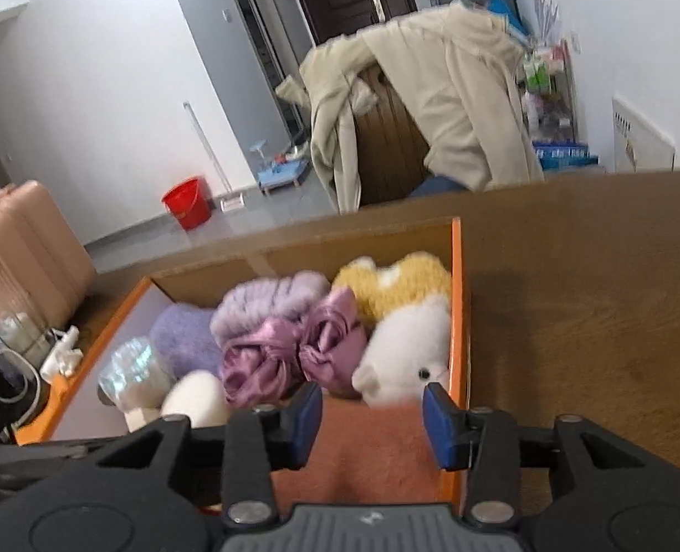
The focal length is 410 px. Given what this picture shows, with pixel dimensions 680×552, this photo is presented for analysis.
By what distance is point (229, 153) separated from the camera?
9.012 ft

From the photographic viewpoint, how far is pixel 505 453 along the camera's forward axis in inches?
2.85

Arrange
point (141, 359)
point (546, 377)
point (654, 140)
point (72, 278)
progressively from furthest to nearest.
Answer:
point (654, 140), point (72, 278), point (141, 359), point (546, 377)

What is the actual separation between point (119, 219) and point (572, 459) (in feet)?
12.59

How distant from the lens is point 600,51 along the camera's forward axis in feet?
3.21

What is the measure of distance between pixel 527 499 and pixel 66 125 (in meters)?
3.81

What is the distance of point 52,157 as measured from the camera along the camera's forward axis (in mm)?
2977

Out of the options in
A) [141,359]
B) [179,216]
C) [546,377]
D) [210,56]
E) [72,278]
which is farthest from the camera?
[179,216]

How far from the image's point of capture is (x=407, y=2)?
142.52 inches

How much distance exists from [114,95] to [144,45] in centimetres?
48.8

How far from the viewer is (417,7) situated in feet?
11.93

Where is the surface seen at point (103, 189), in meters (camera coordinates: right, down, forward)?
(-2.069, -0.768, 3.105)

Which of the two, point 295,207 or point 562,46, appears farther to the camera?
point 295,207

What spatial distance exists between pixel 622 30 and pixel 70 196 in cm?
410.4

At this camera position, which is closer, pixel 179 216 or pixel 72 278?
pixel 72 278

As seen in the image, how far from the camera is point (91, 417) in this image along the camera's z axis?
12.07 inches

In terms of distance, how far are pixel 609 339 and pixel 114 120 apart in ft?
11.00

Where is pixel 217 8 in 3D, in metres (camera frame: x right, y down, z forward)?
(-0.951, -1.990, 2.498)

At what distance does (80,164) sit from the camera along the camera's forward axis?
9.767 ft

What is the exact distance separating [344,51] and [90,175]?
310.3 centimetres

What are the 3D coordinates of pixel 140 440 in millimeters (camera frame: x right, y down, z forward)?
(-45, 36, 79)

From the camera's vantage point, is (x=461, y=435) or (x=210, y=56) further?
(x=210, y=56)

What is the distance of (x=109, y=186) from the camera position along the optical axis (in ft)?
10.10
